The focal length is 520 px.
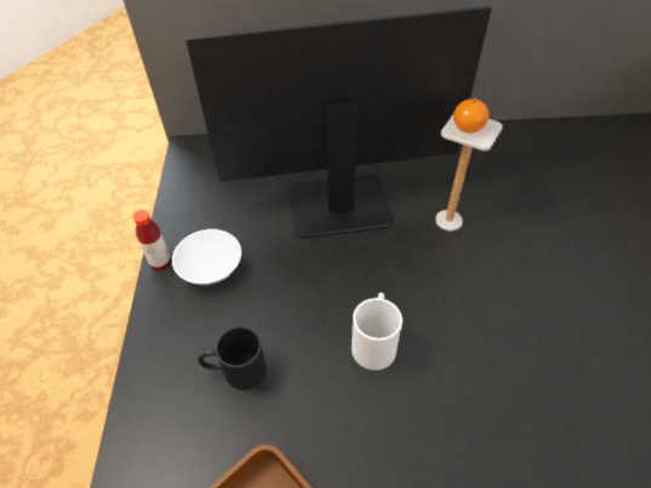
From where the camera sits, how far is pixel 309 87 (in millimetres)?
934

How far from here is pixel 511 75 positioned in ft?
4.188

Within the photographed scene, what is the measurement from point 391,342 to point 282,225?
40.8 centimetres

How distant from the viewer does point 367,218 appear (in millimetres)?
1149

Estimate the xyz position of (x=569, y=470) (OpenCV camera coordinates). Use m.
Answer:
(0.381, 0.354, 0.816)

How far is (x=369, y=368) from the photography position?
3.037 feet

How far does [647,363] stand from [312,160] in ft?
2.365

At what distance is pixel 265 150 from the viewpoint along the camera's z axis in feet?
3.367

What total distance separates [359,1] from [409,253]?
0.550 metres

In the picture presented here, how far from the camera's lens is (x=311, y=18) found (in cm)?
114.1

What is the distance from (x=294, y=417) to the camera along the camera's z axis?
0.874 meters

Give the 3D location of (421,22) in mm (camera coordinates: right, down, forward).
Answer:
(160, -370, 873)

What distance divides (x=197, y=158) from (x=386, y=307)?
0.672 meters

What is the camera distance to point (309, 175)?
1256mm

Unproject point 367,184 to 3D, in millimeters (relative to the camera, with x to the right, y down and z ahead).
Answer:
(97, -138, 1217)

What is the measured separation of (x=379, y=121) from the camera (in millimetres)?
1016

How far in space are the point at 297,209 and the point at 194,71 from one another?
398 mm
